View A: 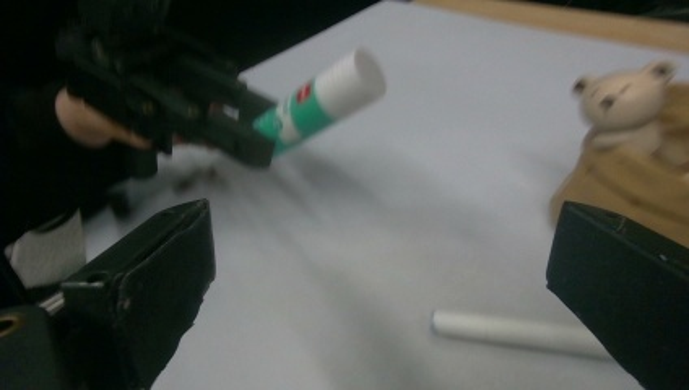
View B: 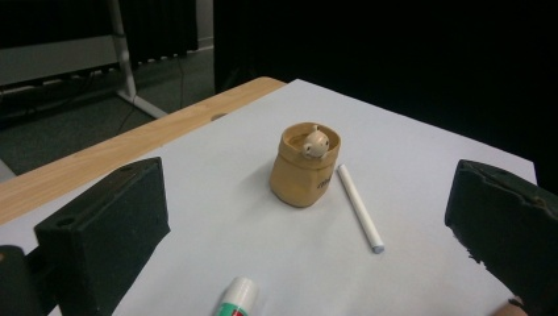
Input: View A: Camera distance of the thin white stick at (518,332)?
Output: Roughly 170 mm from the viewpoint.
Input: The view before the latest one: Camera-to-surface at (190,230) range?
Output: 76 mm or so.
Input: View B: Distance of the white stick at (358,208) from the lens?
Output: That's 351 mm.
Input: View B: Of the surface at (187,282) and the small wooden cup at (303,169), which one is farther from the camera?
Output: The small wooden cup at (303,169) is more distant.
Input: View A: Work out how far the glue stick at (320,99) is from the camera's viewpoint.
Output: Around 169 mm.
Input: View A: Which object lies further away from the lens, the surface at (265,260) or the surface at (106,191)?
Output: The surface at (106,191) is the farther one.
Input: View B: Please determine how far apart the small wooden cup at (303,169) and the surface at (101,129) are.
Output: Best guess: 1528 mm.
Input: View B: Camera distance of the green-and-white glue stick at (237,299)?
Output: About 228 mm from the camera.
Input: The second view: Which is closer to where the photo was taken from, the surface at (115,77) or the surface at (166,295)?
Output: the surface at (166,295)
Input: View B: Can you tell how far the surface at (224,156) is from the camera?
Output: It's 420 mm away.
